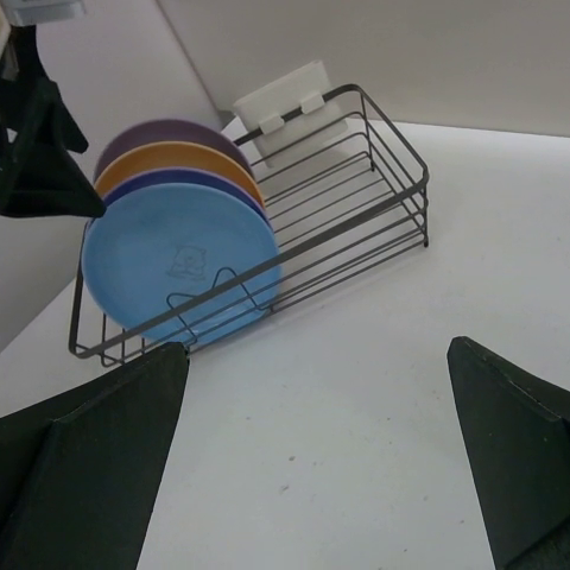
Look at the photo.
Would pulling the tan-yellow plate at (171, 153) to the right bring it closer to the centre of the photo?
A. no
B. yes

B

If you covered the right half of this photo with your hand, would most of the blue plate at (169, 242) still be visible?
A. no
B. yes

B

Which side edge of the frame is the blue plate at (169, 242) farthest from: left or right?
A. left
B. right

B

If the tan-yellow plate at (171, 153) slid sideways at a constant speed, which way, right or left, would get it out of the photo sooner?
A. left
B. right

A

